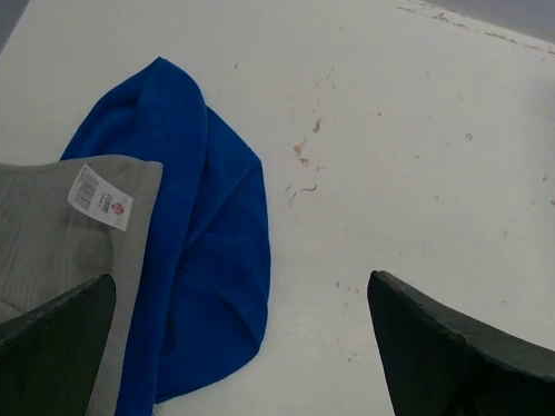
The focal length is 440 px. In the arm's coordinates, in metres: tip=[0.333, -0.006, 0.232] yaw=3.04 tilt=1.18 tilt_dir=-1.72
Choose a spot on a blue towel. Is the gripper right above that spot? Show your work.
Blue towel: at (198, 326)
Spot straight below the gripper: (220, 324)
Gap right in the picture ≈ -0.017 m
Gap up in the picture ≈ -0.001 m
Picture right, in the arm's axes = (cos(yaw), sin(yaw)) = (cos(3.04), sin(3.04)) = (-0.995, 0.101)
Picture up, in the arm's axes = (-sin(yaw), cos(yaw)) = (-0.101, -0.995)
Move = gap right × picture right + gap up × picture up = -0.017 × (-0.995, 0.101) + (-0.001) × (-0.101, -0.995) = (0.017, -0.001) m
Goal = tip + move = (0.333, -0.006) + (0.017, -0.001) = (0.350, -0.007) m
Length of the move = √(0.017² + (-0.001)²) = 0.017 m
Lined up (within 0.02 m)? 0.017 < 0.02, so yes
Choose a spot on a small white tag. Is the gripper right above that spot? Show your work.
Small white tag: at (95, 198)
Spot straight below the gripper: (220, 324)
Gap right in the picture ≈ -0.090 m
Gap up in the picture ≈ 0.078 m
Picture right, in the arm's axes = (cos(yaw), sin(yaw)) = (cos(3.04), sin(3.04)) = (-0.995, 0.101)
Picture up, in the arm's axes = (-sin(yaw), cos(yaw)) = (-0.101, -0.995)
Move = gap right × picture right + gap up × picture up = -0.090 × (-0.995, 0.101) + 0.078 × (-0.101, -0.995) = (0.082, -0.087) m
Goal = tip + move = (0.333, -0.006) + (0.082, -0.087) = (0.415, -0.093) m
Length of the move = √(0.082² + (-0.087)²) = 0.120 m
Lined up (within 0.02 m)? 0.120 ≥ 0.02, so no
